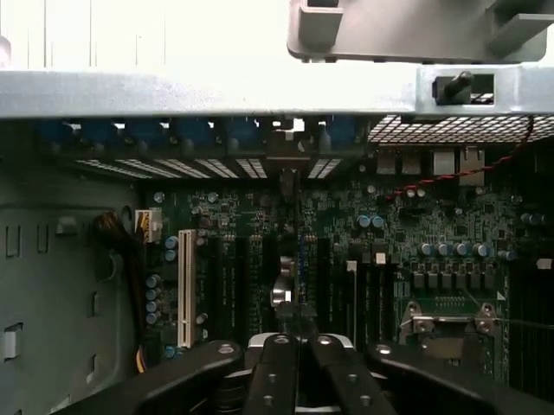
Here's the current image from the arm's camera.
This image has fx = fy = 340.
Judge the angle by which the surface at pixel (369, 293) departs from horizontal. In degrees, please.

9

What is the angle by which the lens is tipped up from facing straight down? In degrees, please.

7

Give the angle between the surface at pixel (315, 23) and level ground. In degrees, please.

87

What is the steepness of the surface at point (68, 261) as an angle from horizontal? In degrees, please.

90

